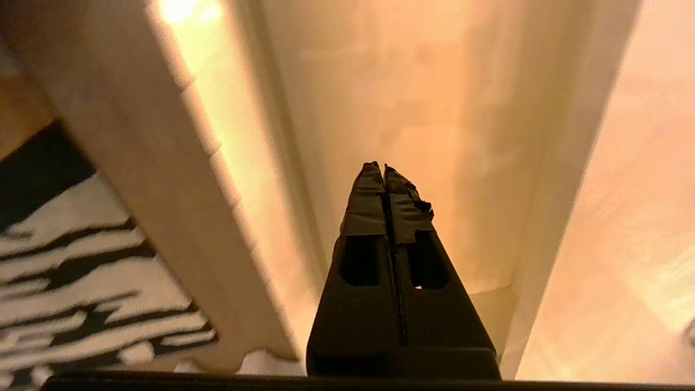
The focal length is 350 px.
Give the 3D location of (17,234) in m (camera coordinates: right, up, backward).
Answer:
(-0.556, -0.061, -0.577)

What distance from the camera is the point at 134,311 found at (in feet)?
2.407

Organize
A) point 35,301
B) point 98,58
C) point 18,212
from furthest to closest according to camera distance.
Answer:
1. point 35,301
2. point 18,212
3. point 98,58

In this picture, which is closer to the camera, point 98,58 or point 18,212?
point 98,58

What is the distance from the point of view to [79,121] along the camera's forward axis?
49.6 centimetres

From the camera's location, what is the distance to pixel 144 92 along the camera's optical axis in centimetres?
49.1

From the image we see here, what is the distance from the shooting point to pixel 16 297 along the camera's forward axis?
0.655 m

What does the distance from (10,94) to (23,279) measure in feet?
1.199

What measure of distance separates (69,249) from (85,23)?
0.397 m

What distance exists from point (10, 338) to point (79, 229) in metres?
0.356

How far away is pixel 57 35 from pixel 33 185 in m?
0.244

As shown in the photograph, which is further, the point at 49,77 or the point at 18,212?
the point at 18,212

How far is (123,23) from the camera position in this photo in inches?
17.25

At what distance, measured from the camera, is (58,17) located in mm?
423

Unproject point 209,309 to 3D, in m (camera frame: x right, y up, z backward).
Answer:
(-0.312, -0.249, -0.776)

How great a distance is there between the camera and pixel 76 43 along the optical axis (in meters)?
0.442

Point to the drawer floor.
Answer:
(434, 108)

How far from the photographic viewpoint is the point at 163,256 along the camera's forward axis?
66.4 centimetres
